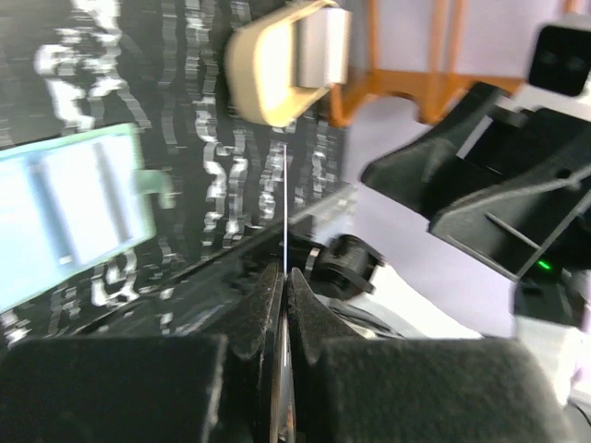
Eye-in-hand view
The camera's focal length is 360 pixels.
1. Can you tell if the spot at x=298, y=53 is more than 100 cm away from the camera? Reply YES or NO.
NO
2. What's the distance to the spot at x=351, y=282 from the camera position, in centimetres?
Maybe 47.8 cm.
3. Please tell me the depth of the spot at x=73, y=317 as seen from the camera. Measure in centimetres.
Maybe 29.1 cm.
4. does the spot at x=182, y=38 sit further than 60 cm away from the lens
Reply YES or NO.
NO
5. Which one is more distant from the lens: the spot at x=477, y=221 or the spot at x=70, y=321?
I'd go with the spot at x=70, y=321.
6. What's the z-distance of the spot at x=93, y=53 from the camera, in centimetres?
About 25.3 cm.
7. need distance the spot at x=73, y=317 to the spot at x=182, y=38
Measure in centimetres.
Just about 25.2 cm.
